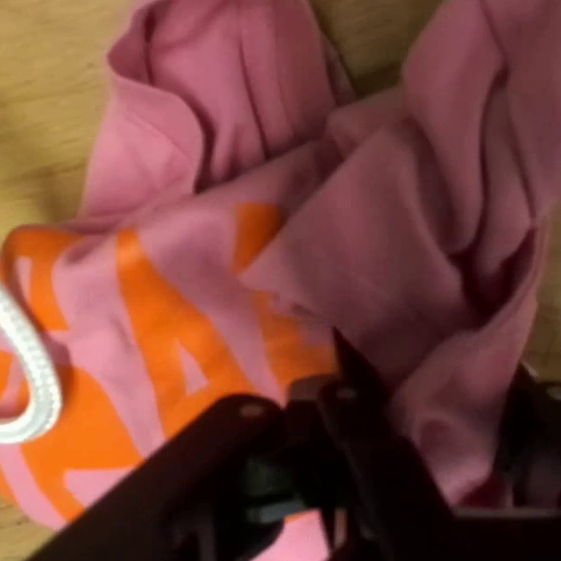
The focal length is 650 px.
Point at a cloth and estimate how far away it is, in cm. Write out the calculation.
Position in the image: (300, 211)
Endpoints: (100, 128), (531, 319)
Apparent size = sqrt((531 - 100)^2 + (319 - 128)^2) = 471 px
Actual size ≈ 10.7 cm
Distance from the camera = focal length * actual size / apparent size = 650 * 10.7 / 471 = 14.8 cm
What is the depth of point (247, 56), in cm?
14.5
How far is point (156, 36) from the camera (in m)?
0.14
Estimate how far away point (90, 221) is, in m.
0.16
